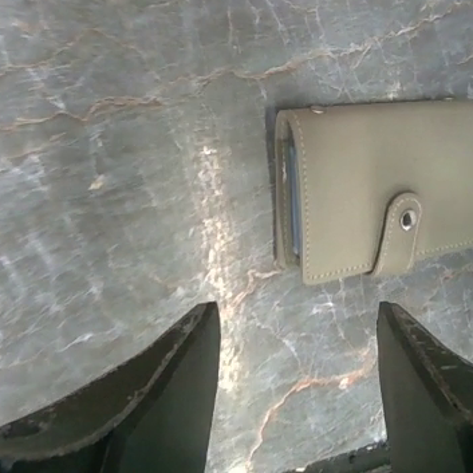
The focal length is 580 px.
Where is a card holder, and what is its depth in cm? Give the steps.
Position in the image: (381, 162)
Edges: (376, 103), (385, 275)
Apparent span = sqrt((385 - 376)^2 + (275 - 103)^2) = 172 px
Physical span ≈ 8.0 cm
Distance = focal length * physical span / apparent span = 580 * 8.0 / 172 = 27.0 cm
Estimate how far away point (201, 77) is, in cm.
23.9
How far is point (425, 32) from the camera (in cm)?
28.0
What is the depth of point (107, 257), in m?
0.24
